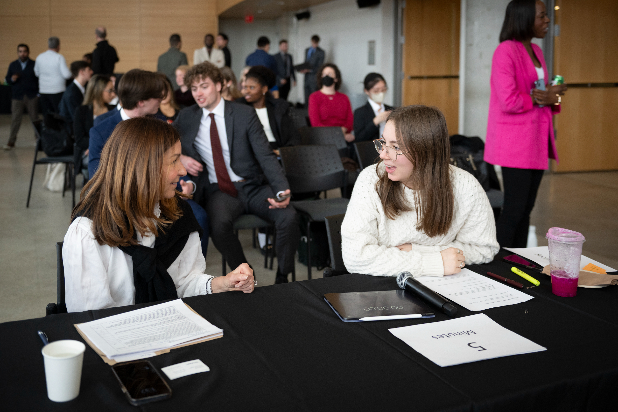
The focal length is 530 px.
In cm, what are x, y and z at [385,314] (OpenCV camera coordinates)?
(19, 27, 129)

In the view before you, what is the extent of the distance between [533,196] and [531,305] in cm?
190

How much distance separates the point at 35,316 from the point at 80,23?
462 inches

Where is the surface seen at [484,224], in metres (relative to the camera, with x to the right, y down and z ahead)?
(0.61, 0.06, 1.82)

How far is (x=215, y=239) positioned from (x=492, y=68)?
1.88 metres

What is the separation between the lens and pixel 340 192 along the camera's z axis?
6.09 metres

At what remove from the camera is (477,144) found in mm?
4418

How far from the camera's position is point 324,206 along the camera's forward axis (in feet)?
11.5

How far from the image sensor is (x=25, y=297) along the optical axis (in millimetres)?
3145

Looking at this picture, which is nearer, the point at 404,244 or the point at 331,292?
the point at 331,292

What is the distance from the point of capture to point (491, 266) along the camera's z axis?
5.60 feet

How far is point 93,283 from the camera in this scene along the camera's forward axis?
1.51 meters

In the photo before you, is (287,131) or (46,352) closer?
(46,352)

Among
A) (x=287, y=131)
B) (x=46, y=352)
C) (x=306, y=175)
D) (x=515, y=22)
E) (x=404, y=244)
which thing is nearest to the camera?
(x=46, y=352)

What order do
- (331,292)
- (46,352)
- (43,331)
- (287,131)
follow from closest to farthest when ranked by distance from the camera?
(46,352) < (43,331) < (331,292) < (287,131)

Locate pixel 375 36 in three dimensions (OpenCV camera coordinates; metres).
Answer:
(1.14, -2.92, 9.07)

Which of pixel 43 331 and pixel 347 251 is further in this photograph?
pixel 347 251

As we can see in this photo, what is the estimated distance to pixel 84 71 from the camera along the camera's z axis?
6.52 meters

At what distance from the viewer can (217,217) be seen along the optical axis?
3.09 m

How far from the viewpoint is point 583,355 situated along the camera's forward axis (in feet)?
3.65

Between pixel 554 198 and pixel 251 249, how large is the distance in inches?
131

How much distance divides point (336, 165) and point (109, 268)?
235 centimetres

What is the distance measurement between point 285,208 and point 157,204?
1.62 metres
